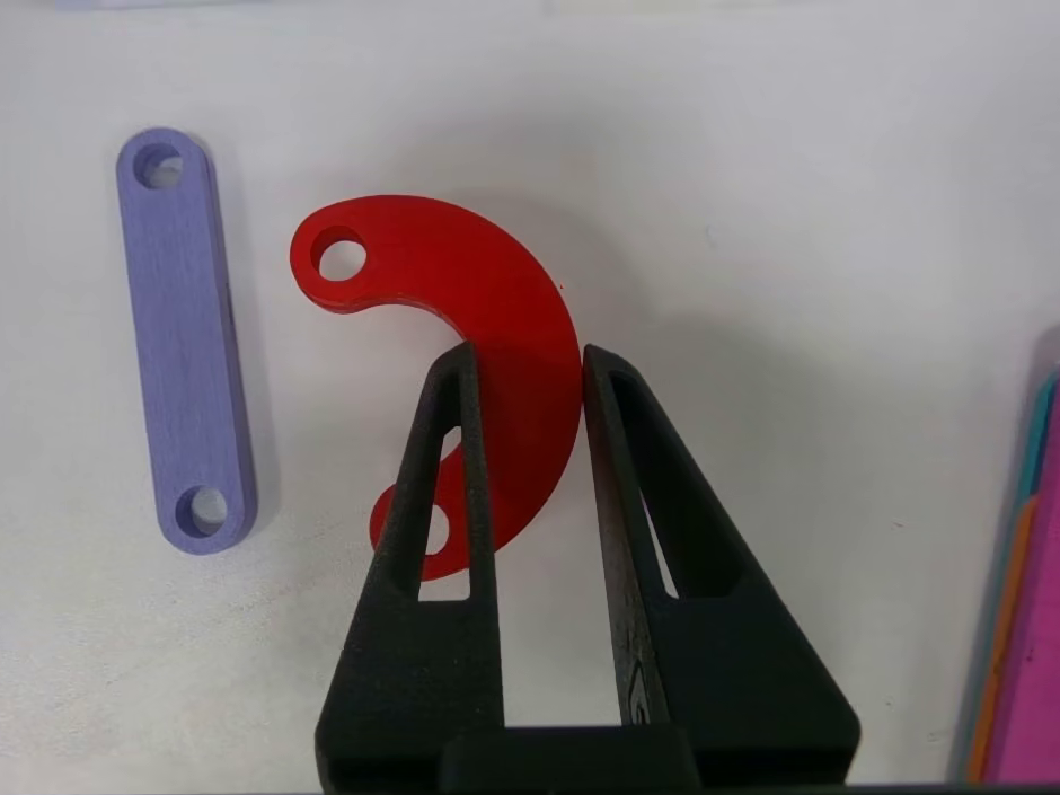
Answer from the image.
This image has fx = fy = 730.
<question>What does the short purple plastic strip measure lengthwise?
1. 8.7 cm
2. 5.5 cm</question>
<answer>1</answer>
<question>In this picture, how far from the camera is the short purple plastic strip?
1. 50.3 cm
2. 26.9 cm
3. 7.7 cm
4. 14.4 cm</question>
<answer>4</answer>
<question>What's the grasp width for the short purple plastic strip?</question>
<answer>2.0 cm</answer>
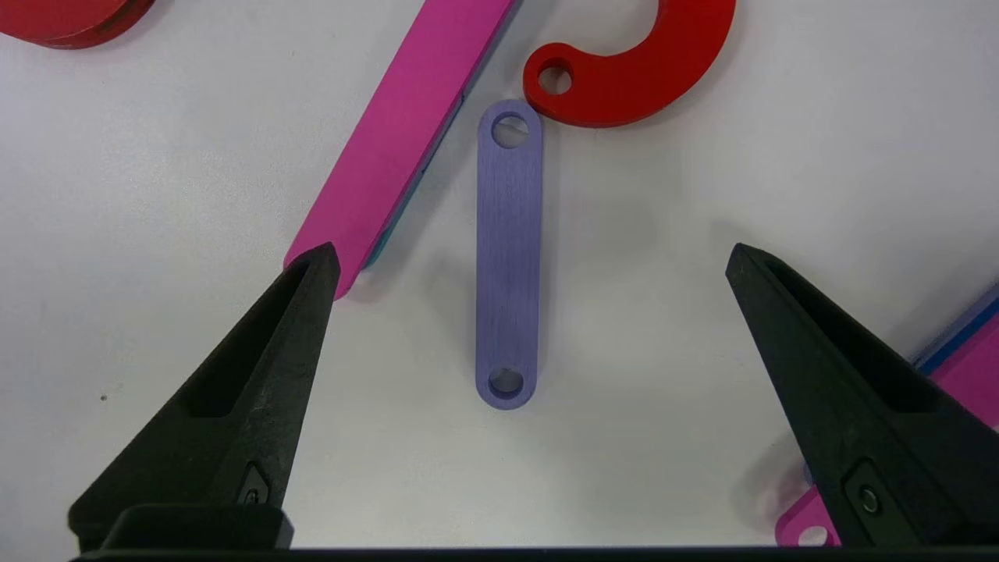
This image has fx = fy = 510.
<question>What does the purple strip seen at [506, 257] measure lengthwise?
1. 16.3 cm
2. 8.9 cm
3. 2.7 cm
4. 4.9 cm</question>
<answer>2</answer>
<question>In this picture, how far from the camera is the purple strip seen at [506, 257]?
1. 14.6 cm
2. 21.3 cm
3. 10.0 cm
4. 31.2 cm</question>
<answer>1</answer>
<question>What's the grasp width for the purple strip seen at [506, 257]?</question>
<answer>1.9 cm</answer>
